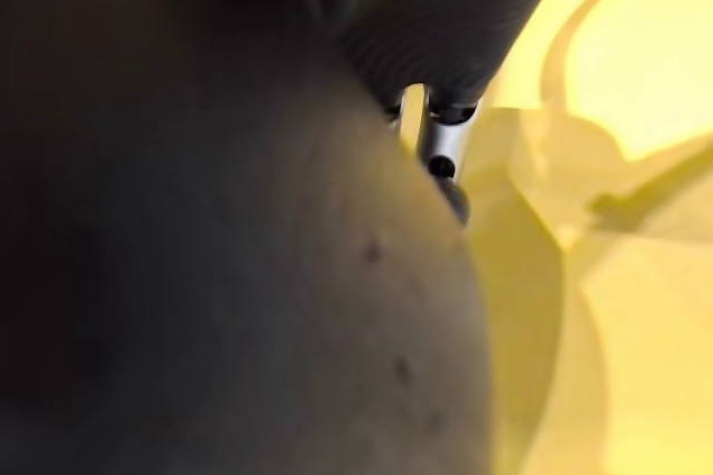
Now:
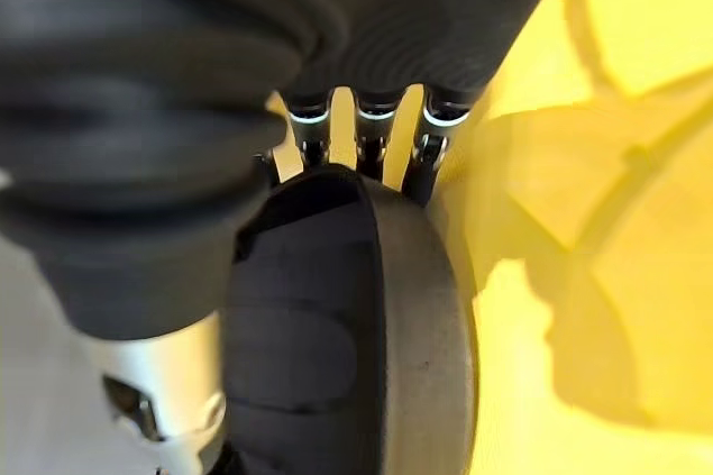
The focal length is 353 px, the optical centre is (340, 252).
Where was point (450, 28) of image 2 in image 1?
on the gripper
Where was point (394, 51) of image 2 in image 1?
on the gripper
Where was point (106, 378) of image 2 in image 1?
on the gripper
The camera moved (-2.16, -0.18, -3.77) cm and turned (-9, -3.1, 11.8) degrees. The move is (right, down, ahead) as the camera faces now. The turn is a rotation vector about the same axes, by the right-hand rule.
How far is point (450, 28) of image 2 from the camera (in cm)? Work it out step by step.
In image 1: it moves with the camera, so can't triangulate
Estimated depth ≈ 7.0 cm
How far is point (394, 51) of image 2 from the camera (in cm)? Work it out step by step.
In image 1: it moves with the camera, so can't triangulate
Estimated depth ≈ 7.5 cm
